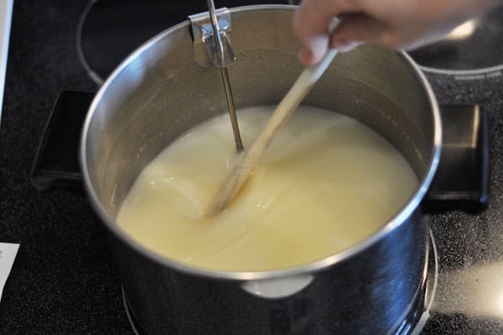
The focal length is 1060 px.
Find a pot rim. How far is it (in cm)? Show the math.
Position in the image: (272, 272)
Opposite edges: (84, 171), (428, 186)
Span in pixels = √((428 − 84)² + (186 − 171)²) = 344 px
Real span ≈ 21.0 cm
Depth = focal length × real span ÷ span in pixels = 1060 × 21.0 ÷ 344 = 64.7 cm
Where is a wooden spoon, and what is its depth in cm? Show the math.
Position in the image: (267, 134)
Opposite edges: (206, 217), (330, 49)
Span in pixels = √((330 − 206)² + (217 − 49)²) = 209 px
Real span ≈ 15.4 cm
Depth = focal length × real span ÷ span in pixels = 1060 × 15.4 ÷ 209 = 78.1 cm
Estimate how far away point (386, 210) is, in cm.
80.4
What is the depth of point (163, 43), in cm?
79.6
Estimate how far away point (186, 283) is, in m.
0.651
